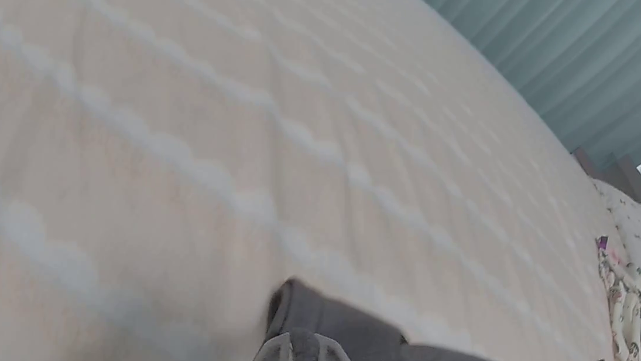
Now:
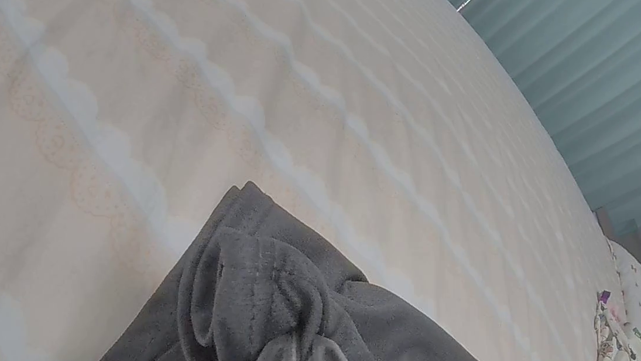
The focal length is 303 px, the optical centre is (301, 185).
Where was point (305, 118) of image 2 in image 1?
[310, 188]
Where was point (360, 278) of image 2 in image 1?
[402, 341]
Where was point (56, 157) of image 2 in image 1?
[78, 346]
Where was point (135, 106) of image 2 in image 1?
[137, 250]
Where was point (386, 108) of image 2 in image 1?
[379, 139]
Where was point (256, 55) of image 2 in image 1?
[241, 129]
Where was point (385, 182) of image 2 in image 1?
[399, 227]
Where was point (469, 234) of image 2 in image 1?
[480, 244]
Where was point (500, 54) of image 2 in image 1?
[454, 20]
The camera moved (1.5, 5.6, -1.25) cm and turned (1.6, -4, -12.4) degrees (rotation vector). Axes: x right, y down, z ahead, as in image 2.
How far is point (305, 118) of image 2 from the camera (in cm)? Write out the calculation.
Same point in image 1: (310, 188)
Lens distortion: small
Without the rotation = (310, 188) rotated by (-1.6, 4, 12.4) degrees = (329, 201)
Disparity in y = 201 − 118 = 83 px
Pixels from centre = 201 − 185 = 16 px
Depth = (focal length × move down − pixels from centre × move ahead) ÷ disparity = (303 × 5.6 − 16 × (-1.25)) ÷ 83 = (1696.8 − (-20)) ÷ 83 = 1716.8 ÷ 83 = 20.7 cm
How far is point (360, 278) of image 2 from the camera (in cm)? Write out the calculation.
Same point in image 1: (402, 341)
Lens distortion: too large to triangulate
Estimated depth ≈ 16.4 cm
